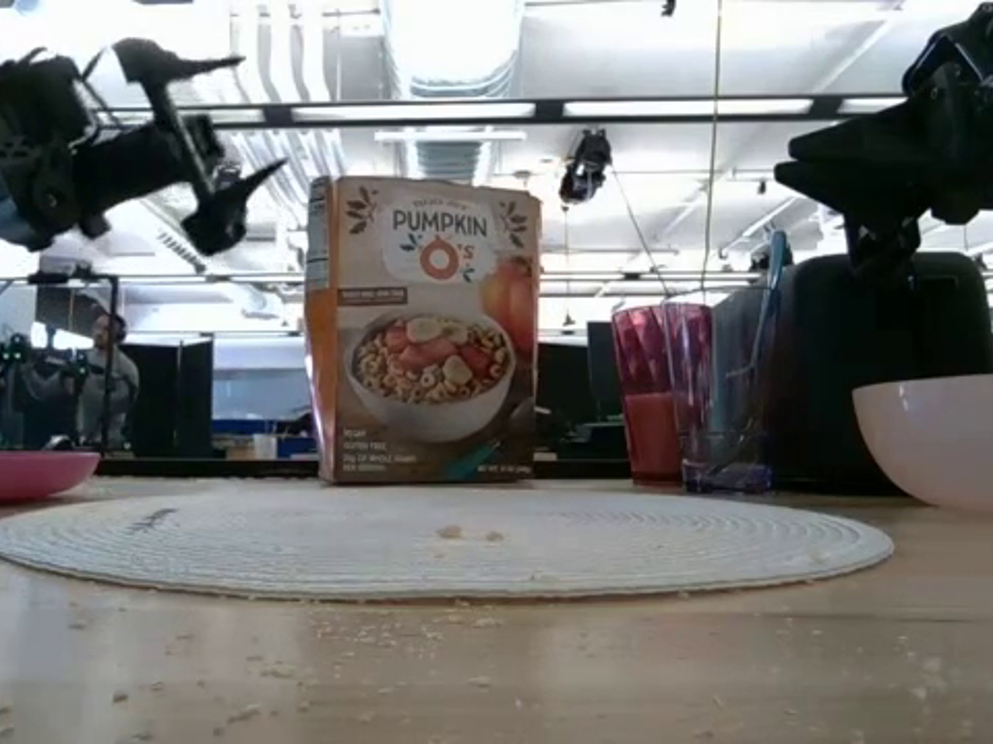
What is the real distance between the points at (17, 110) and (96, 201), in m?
0.090
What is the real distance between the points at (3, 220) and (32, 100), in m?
0.105
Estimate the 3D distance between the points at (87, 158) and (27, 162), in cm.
5.6
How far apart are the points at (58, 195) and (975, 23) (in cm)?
63.5
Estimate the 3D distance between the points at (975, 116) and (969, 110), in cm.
0.4
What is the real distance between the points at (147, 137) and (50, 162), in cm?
7.9
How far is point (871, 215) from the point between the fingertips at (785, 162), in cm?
6.1
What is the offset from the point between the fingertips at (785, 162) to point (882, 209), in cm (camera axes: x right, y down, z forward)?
5.6, 2.8, -0.1
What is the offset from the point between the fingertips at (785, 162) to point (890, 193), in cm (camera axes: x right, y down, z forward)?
6.3, 1.7, 0.3
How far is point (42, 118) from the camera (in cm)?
57.2
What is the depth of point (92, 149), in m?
0.590
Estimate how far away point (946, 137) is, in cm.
34.6
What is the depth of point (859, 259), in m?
0.457
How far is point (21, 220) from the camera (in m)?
0.546
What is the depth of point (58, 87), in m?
0.572
